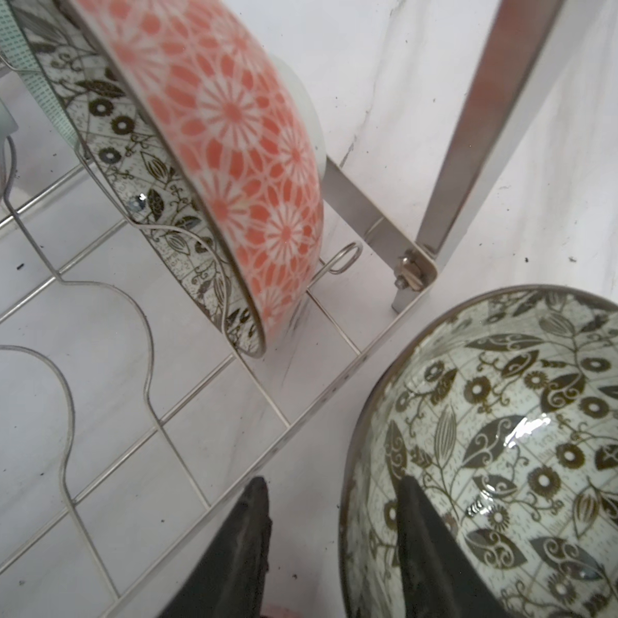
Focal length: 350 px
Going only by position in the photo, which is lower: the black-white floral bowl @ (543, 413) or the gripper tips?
the gripper tips
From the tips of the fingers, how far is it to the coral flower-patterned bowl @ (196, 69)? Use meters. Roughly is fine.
0.10 m
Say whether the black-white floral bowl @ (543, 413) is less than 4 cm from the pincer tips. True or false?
false
